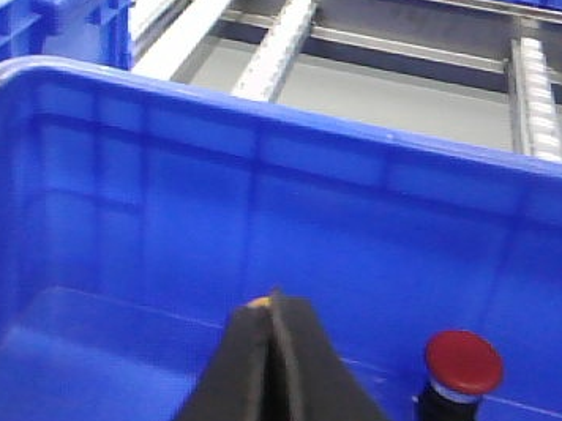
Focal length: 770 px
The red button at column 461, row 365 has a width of thirty-seven millimetres.
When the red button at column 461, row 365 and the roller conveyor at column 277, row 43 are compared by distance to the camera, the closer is the red button.
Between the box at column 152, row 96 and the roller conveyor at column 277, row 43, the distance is four hundred fifty-eight millimetres.
